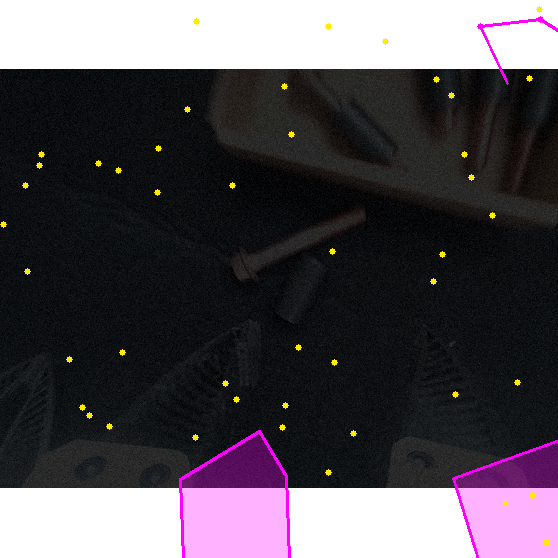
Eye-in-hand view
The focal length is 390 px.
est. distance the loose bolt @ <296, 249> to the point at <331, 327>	2.0 inches
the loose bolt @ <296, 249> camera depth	8.5 inches
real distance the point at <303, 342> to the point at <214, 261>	2.8 inches
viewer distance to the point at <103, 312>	9.2 inches
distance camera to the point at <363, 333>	8.9 inches
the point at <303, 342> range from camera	9.1 inches
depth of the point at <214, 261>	8.9 inches
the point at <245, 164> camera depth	8.7 inches
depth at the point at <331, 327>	9.0 inches
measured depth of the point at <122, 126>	8.8 inches
